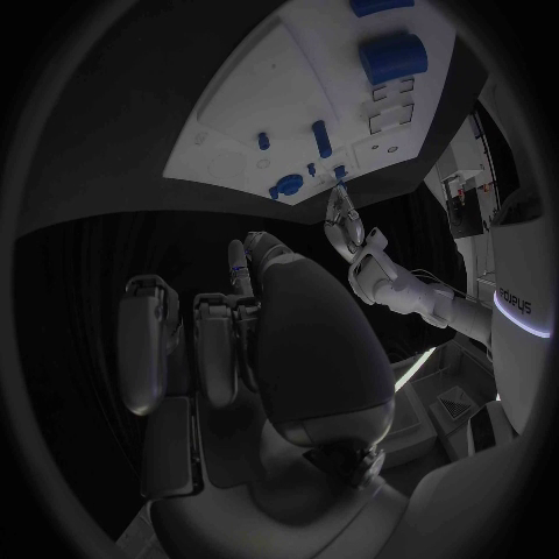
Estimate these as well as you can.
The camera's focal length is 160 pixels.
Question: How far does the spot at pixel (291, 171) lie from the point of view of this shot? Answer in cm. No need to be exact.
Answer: It's 28 centimeters away.

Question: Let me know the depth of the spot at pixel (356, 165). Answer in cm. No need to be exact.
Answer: It's roughly 29 centimeters from the lens.

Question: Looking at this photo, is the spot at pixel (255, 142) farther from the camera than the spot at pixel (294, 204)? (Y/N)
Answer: N

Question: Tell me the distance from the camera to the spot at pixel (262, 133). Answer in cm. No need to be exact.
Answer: That's 16 centimeters.

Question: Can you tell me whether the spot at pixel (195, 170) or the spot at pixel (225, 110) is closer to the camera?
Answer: The spot at pixel (225, 110) is closer to the camera.

